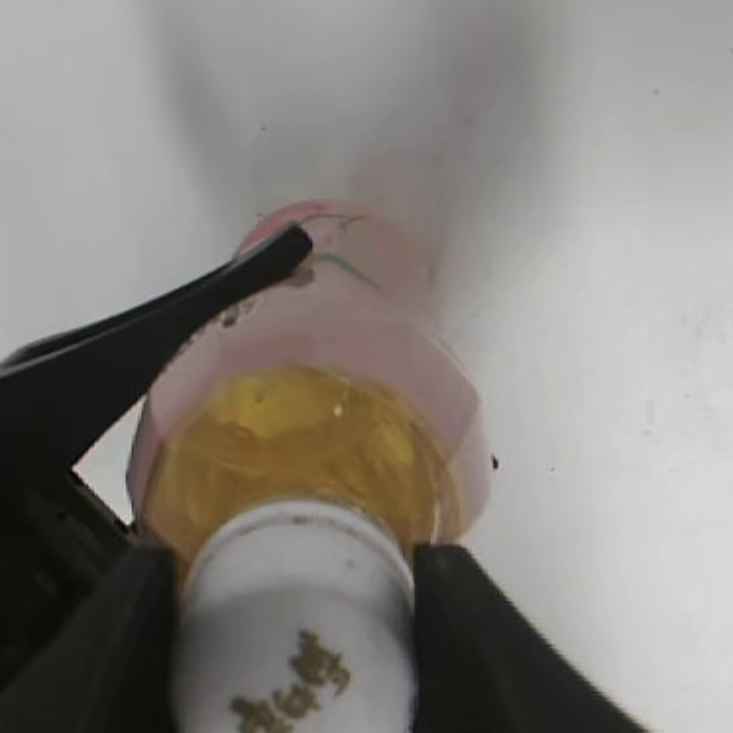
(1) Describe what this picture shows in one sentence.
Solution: A close-up from above shows a white cylindrical object with gold markings held between dark gripper fingers over a pinkish container with something amber inside, on a pale surface.
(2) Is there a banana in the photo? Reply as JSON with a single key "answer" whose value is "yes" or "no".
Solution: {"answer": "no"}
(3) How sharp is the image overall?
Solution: Rather soft and blurry
